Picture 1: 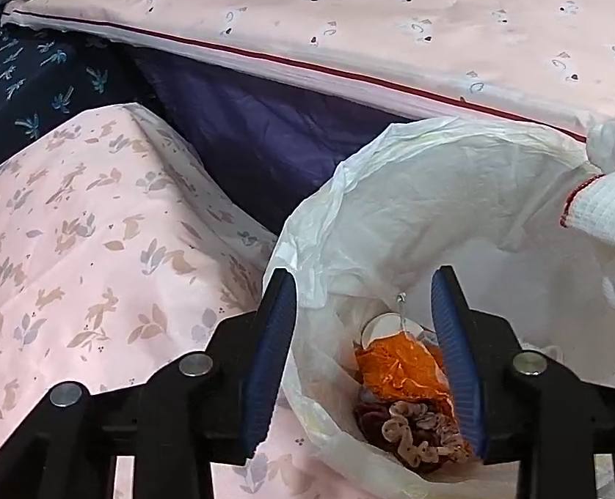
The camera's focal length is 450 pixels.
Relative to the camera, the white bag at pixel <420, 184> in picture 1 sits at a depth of 13 inches.
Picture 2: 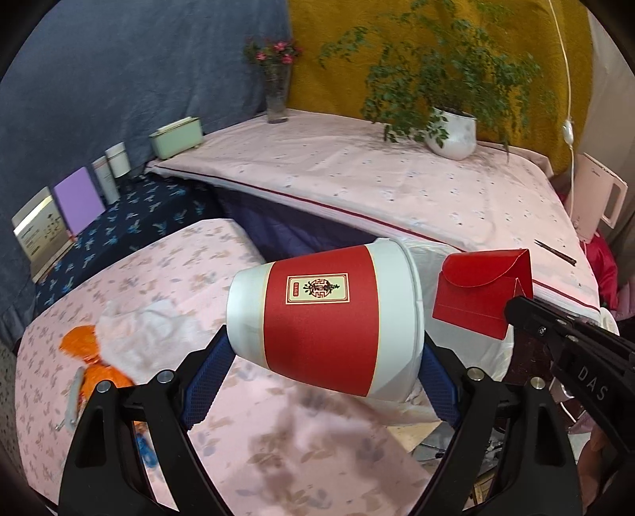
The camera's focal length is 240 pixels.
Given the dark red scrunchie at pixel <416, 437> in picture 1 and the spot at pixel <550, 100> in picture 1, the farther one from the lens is the dark red scrunchie at pixel <416, 437> in picture 1.
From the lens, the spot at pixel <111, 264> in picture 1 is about 12 inches away.
